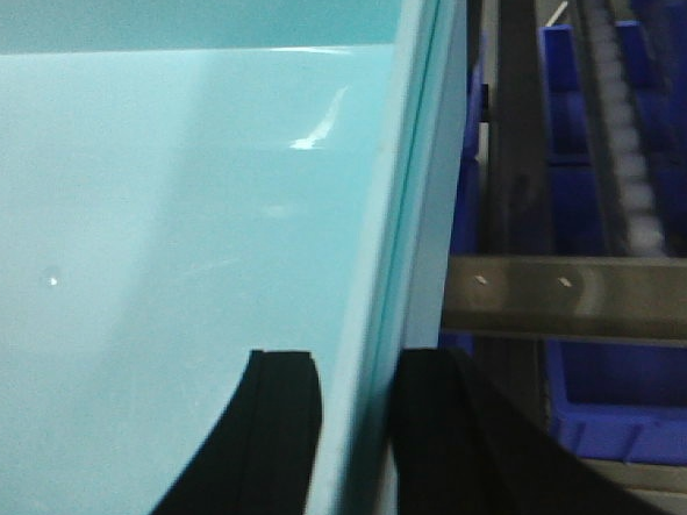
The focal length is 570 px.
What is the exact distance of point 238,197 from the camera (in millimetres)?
212

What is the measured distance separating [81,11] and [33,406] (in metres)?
0.162

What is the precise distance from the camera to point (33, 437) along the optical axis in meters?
0.197

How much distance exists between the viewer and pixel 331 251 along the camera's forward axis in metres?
0.195

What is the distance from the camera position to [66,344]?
209 mm

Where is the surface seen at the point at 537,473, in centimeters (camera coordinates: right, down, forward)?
(2.3, 2.6, 7.1)

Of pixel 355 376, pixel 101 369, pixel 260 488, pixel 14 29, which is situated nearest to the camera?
pixel 260 488

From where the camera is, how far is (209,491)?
73mm

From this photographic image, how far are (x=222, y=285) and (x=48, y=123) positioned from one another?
0.113 metres

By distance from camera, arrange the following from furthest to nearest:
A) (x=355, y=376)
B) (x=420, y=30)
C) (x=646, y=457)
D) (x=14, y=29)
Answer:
(x=646, y=457) > (x=14, y=29) > (x=420, y=30) > (x=355, y=376)

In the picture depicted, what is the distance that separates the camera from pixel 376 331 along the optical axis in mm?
107

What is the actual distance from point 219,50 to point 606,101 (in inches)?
15.27

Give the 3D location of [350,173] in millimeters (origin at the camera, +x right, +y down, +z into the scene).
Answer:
(3, -30, 205)

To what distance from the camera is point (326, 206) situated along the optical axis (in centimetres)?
20.2

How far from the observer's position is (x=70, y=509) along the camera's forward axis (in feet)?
0.600

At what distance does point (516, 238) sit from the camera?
0.445 meters

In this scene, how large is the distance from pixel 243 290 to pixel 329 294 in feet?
0.100

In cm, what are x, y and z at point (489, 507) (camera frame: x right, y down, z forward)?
(1.8, 3.0, 7.2)

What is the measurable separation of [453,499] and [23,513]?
166 mm

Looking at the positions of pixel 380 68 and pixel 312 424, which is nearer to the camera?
pixel 312 424

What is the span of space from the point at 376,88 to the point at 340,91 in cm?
1.4

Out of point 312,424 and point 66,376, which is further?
point 66,376

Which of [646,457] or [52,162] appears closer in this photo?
[52,162]
